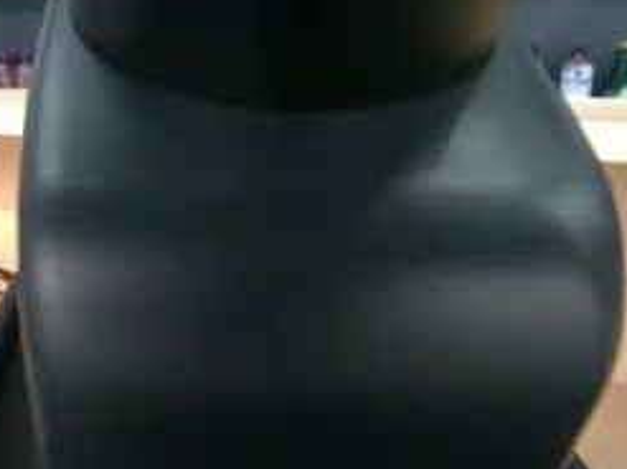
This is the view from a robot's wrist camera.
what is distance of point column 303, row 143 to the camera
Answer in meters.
0.054 m from the camera.
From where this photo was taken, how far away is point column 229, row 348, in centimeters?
5.1 cm or so.
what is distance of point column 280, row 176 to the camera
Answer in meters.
That's 0.053 m.
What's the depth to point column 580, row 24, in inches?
Estimated at 70.7 in.
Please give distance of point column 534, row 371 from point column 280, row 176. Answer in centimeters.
Just about 2.0 cm.
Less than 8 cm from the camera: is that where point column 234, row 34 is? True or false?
true
